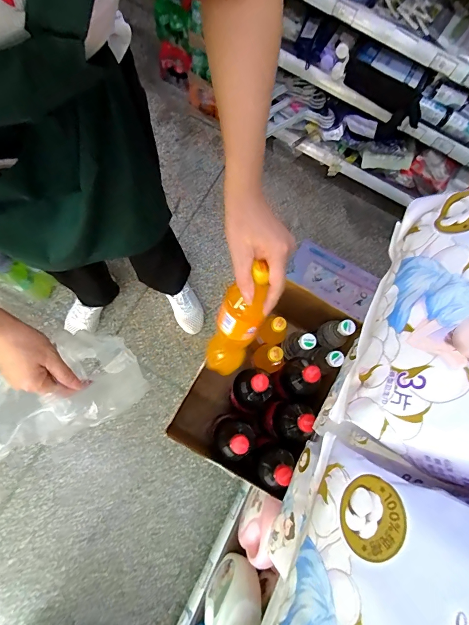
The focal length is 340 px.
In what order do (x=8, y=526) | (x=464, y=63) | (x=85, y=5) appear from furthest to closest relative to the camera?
(x=8, y=526) → (x=464, y=63) → (x=85, y=5)

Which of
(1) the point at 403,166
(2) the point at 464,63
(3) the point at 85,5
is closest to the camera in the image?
(3) the point at 85,5

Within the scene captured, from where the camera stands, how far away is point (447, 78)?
971 mm

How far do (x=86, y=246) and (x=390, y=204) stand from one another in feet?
3.837

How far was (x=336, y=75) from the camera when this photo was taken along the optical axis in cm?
107.9

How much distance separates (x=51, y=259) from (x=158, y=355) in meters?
0.610

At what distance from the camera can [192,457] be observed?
1132mm

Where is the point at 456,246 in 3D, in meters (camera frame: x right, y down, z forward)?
(0.117, -0.035, 0.182)

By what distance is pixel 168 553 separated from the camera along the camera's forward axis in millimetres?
1050

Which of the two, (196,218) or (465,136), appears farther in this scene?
(196,218)

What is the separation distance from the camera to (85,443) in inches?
43.50

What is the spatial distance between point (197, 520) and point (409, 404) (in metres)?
1.118

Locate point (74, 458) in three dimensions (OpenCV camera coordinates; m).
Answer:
(-0.509, 0.462, 1.095)

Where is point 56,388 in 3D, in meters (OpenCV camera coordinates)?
(-0.237, 0.102, 0.458)

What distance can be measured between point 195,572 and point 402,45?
5.297 feet

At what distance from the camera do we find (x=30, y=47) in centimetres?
20.6

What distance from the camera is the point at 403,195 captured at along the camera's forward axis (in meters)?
1.284

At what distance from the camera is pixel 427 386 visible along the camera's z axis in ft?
0.522

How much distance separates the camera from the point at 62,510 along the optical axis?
3.466ft

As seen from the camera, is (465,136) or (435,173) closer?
(465,136)

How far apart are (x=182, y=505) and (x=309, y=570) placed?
105.3 cm

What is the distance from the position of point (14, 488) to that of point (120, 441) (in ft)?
1.101

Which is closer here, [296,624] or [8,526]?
[296,624]
